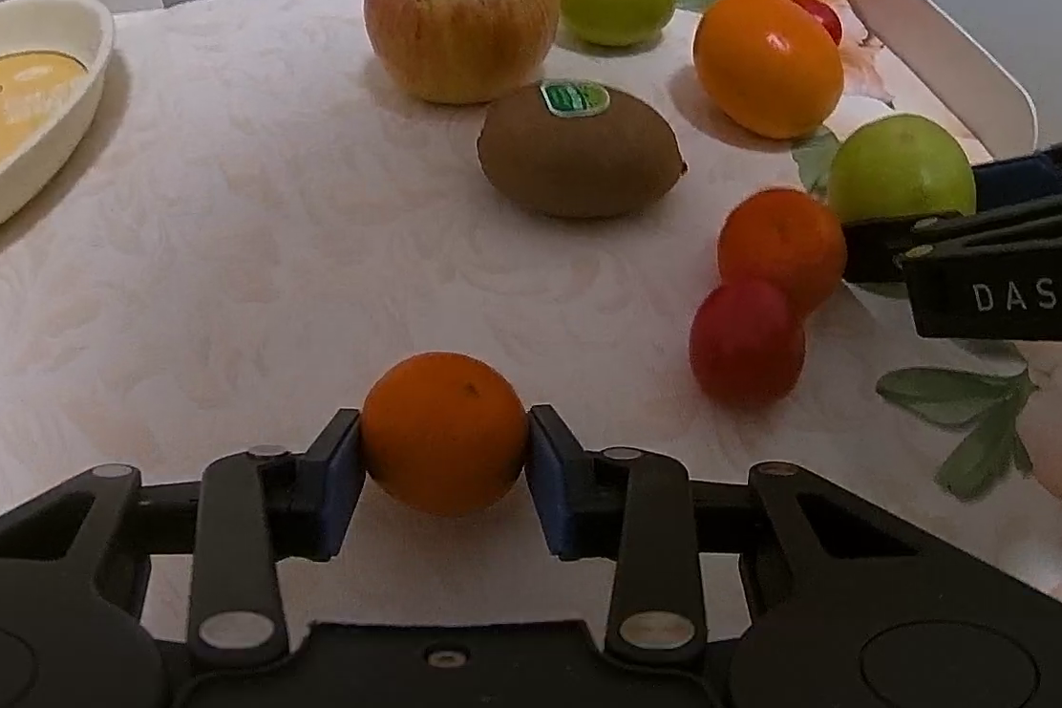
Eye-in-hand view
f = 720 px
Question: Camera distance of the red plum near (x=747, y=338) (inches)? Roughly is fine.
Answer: 6 inches

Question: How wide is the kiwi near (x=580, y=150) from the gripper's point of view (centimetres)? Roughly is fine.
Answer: 4 centimetres

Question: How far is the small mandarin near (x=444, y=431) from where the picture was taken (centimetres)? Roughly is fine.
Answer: 13 centimetres

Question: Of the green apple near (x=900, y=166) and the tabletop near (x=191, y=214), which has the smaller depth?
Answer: the green apple

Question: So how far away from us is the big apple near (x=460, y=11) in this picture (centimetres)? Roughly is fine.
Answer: 23 centimetres

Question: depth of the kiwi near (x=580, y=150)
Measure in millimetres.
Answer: 205 millimetres

